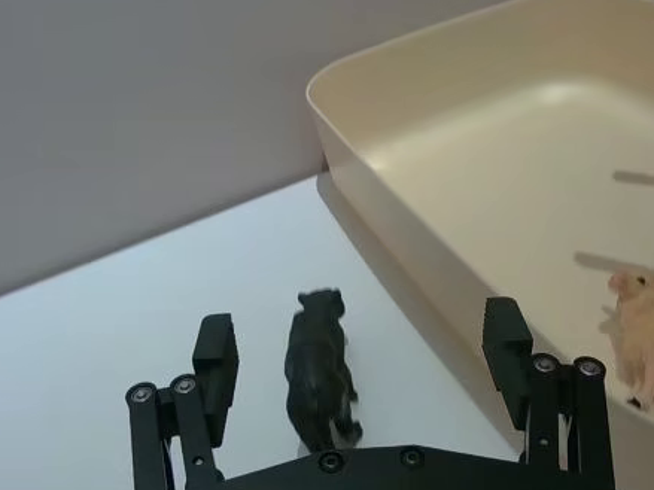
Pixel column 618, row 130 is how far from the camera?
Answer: 40.7 centimetres
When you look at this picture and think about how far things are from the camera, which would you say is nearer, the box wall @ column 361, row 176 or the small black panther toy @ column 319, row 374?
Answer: the small black panther toy
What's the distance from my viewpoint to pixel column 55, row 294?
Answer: 38.9 centimetres
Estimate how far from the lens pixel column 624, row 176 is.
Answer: 37.1 centimetres
